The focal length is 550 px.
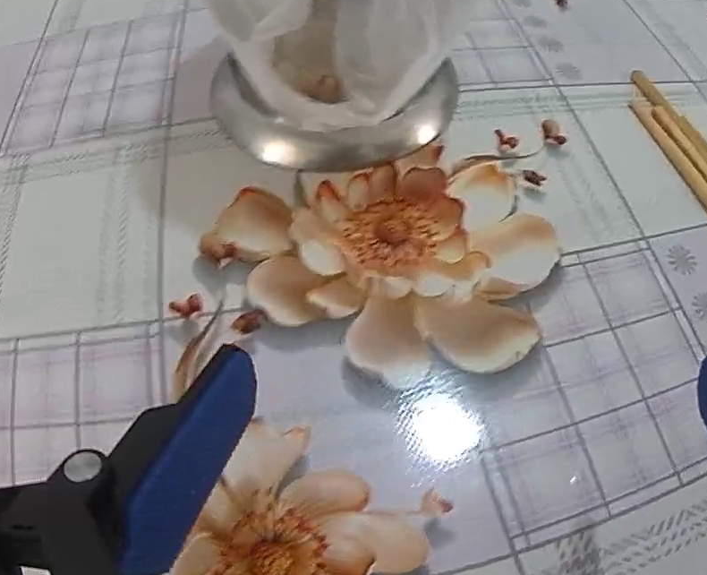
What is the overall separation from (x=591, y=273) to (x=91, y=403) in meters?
0.192

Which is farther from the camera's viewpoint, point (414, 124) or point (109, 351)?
point (414, 124)

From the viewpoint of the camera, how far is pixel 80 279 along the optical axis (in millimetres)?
200

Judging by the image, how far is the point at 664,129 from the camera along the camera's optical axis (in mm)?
239

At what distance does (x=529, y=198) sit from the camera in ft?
0.719

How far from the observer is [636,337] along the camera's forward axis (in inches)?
7.30

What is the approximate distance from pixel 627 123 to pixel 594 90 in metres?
0.027

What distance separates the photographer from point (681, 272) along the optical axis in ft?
0.654

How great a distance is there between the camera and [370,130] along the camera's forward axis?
0.224 metres

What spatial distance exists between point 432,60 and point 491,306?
0.090 metres

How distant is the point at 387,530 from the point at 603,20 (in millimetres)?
318

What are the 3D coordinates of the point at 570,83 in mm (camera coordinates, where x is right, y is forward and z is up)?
(113, 259, 107)

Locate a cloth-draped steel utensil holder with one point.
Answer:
(337, 141)

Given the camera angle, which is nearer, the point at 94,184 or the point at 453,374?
the point at 453,374

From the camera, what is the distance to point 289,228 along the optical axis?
0.212 meters

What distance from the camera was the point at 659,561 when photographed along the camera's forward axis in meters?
0.143

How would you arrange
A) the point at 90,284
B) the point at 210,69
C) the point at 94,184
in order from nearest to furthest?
the point at 90,284
the point at 94,184
the point at 210,69

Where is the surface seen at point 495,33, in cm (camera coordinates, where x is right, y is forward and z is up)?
(7.7, 28.0, 14.3)
